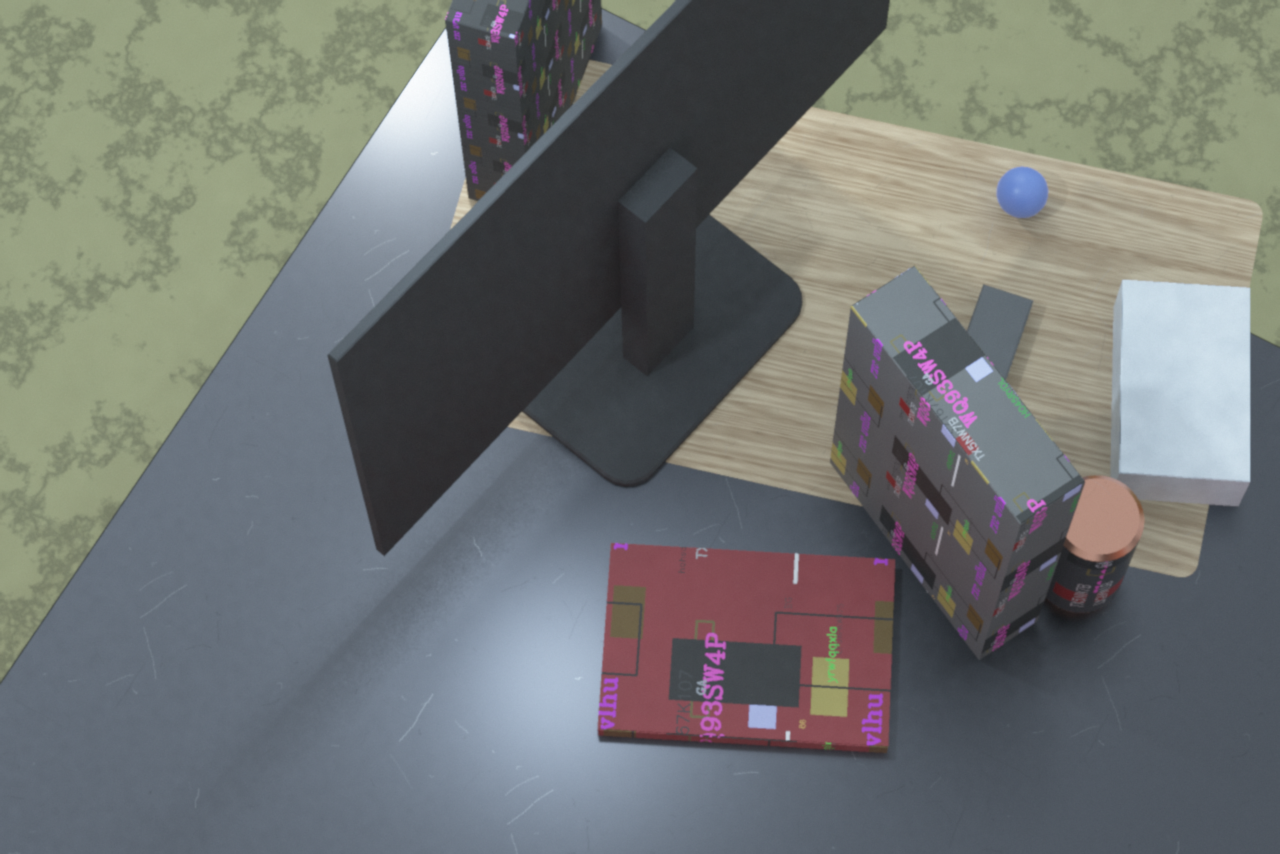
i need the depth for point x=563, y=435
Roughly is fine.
Approx. 2.4 meters
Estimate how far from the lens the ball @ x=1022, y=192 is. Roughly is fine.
Approx. 2.4 meters
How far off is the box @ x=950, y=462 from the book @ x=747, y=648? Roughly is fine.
Approx. 0.3 meters
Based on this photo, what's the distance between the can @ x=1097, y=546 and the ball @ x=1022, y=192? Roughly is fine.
Approx. 0.3 meters
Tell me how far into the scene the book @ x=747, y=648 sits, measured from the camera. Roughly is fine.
Approx. 2.3 meters
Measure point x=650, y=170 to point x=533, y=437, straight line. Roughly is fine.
Approx. 0.3 meters
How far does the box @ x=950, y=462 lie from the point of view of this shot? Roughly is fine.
Approx. 2.1 meters
